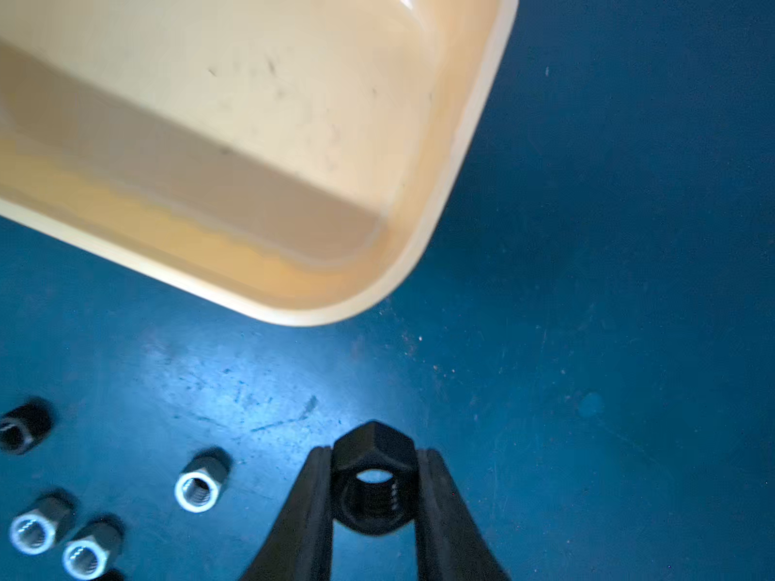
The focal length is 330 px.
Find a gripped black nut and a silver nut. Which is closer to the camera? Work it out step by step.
Gripped black nut: at (374, 503), depth: about 8.6 cm
Silver nut: at (200, 485), depth: about 19.3 cm
Depths: 8.6 < 19.3
Closer to the camera: gripped black nut
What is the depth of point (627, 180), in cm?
17.9
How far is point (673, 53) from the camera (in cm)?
17.3
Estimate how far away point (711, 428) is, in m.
0.19
